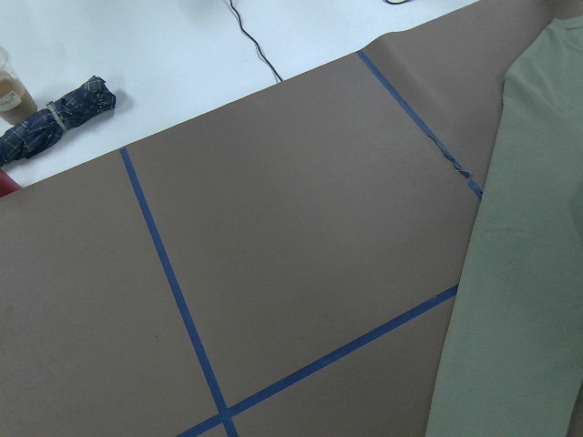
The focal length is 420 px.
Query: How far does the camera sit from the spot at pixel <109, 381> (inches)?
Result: The depth is 18 inches.
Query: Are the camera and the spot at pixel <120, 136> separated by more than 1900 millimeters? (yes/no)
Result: no
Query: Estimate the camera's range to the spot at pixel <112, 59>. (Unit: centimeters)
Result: It's roughly 86 centimeters from the lens.
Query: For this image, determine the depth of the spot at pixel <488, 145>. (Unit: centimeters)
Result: Around 59 centimeters.
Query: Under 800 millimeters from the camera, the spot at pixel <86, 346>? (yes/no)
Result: yes
